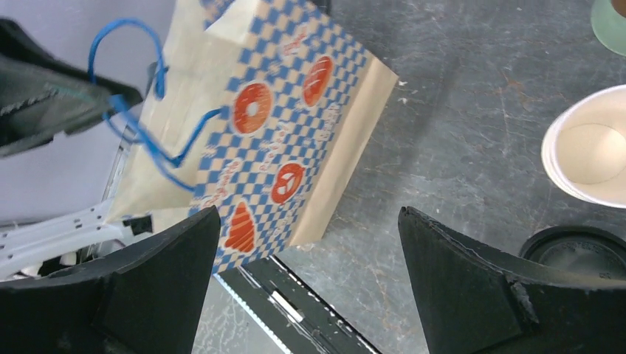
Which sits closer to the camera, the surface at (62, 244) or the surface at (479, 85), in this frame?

the surface at (479, 85)

